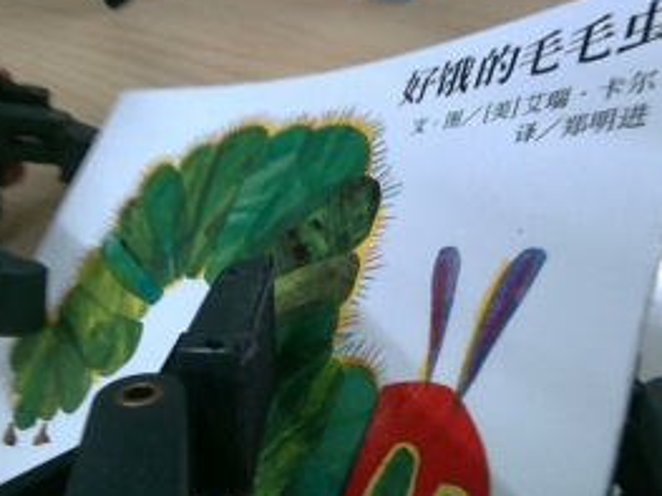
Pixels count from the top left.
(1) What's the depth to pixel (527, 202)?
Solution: That's 10 cm.
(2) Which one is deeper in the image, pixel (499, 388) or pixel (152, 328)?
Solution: Pixel (152, 328).
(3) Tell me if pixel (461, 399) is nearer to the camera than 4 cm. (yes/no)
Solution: No.
